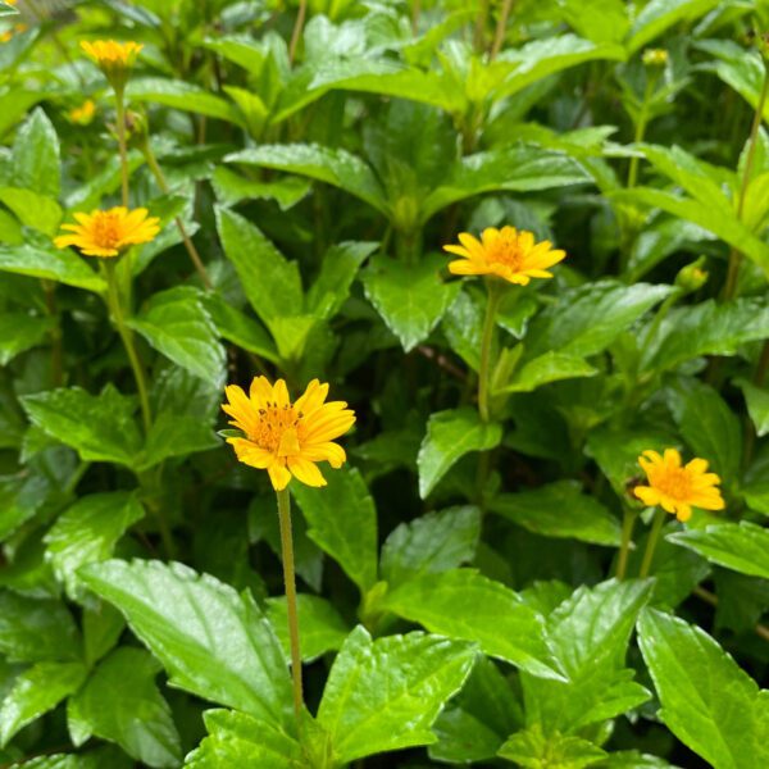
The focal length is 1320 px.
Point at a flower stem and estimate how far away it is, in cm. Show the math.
Position in the image: (291, 599)
Edges: (283, 488), (299, 727)
Apparent size = √((299 − 283)² + (727 − 488)²) = 240 px
Real size ≈ 4.3 cm
Distance from the camera = focal length × real size ÷ apparent size = 1320 × 4.3 ÷ 240 = 23.6 cm
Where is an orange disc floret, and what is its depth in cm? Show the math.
Position in the image: (287, 429)
Edges: (222, 408), (344, 450)
Apparent size = √((344 − 222)² + (450 − 408)²) = 129 px
Real size ≈ 2.4 cm
Distance from the camera = focal length × real size ÷ apparent size = 1320 × 2.4 ÷ 129 = 24.6 cm
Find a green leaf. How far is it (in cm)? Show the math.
Position in the image: (200, 635)
Edges: (103, 563), (290, 701)
Apparent size = √((290 − 103)² + (701 − 563)²) = 232 px
Real size ≈ 4.9 cm
Distance from the camera = focal length × real size ÷ apparent size = 1320 × 4.9 ÷ 232 = 27.9 cm
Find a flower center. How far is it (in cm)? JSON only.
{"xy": [278, 429], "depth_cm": 24.2}
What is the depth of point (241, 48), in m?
0.367
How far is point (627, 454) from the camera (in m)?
0.327
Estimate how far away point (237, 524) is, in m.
0.346
